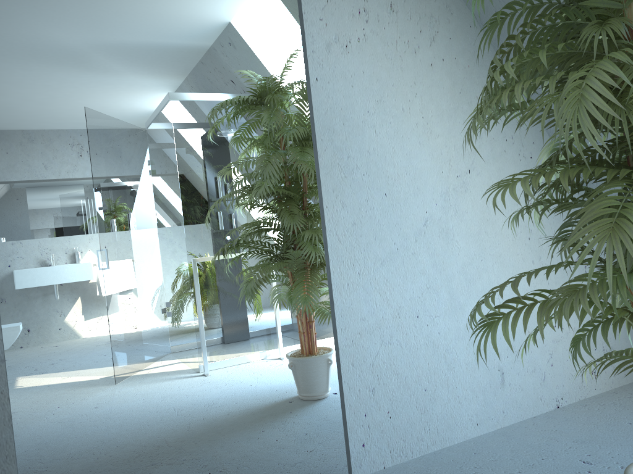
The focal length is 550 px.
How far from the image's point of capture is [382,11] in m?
2.24

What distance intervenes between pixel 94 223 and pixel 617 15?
1.57 meters

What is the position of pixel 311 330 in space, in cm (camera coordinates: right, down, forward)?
(-2, 35, 206)

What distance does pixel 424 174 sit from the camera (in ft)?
7.58

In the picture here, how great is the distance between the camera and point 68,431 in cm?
168

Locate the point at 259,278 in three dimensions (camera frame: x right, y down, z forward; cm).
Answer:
(-21, 15, 198)

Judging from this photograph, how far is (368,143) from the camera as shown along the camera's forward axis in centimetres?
219

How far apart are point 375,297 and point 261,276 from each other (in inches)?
19.1

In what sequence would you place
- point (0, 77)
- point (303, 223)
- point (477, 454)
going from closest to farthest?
point (0, 77), point (303, 223), point (477, 454)

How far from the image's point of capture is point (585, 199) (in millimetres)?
2757

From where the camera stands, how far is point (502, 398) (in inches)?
96.7

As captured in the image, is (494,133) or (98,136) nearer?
(98,136)

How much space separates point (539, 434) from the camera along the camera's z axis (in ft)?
7.63

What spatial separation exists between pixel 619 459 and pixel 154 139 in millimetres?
2031

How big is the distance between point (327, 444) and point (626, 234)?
57.0 inches

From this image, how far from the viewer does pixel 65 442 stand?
1673mm

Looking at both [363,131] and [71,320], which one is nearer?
[71,320]

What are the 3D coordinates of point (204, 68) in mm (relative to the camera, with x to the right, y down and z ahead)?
(-392, -589, 1917)

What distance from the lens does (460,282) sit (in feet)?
7.79

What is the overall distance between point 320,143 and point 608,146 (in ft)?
3.33

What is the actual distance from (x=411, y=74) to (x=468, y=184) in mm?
540

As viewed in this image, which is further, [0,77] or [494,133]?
[494,133]

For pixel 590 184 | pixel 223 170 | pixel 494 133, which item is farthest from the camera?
pixel 590 184
